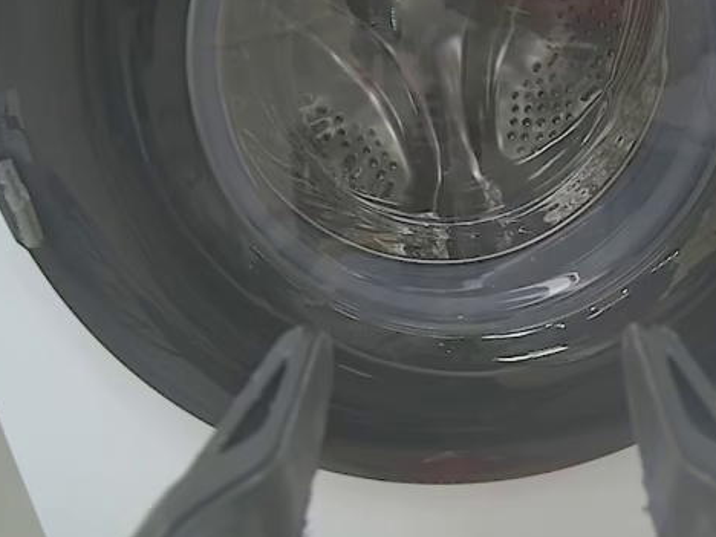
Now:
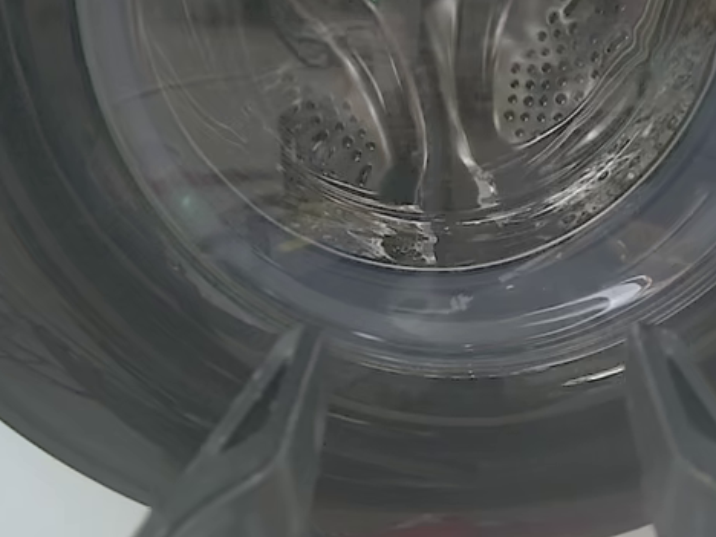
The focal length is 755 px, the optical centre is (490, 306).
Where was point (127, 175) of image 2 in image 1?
[219, 192]
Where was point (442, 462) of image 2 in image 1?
[452, 403]
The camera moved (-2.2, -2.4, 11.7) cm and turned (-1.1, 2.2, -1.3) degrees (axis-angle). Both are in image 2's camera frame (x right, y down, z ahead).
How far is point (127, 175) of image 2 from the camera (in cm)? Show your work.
Match in image 1: (219, 192)
Lens distortion: small
With the camera's turn undone = (219, 192) rotated by (1.1, -2.2, 1.3) degrees = (188, 169)
Parallax in x = 188 - 127 = 61 px
Pixels from centre = 188 - 490 = -302 px
Depth = (focal length × move right - pixels from centre × move ahead) / parallax = (755 × (-2.2) - (-302) × 11.7) / 61 = (-1661 - (-3533.4)) / 61 = 1872.4 / 61 = 30.7 cm
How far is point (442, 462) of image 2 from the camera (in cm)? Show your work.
Match in image 1: (452, 403)
Lens distortion: small
With the camera's turn undone = (452, 403) rotated by (1.1, -2.2, 1.3) degrees = (421, 387)
Parallax in y = 387 - 462 = -75 px
Pixels from centre = 387 - 306 = 81 px
Depth = (focal length × move down - pixels from centre × move ahead) / parallax = (755 × (-2.4) - 81 × 11.7) / (-75) = (-1812 - 947.7) / (-75) = -2759.7 / (-75) = 36.8 cm
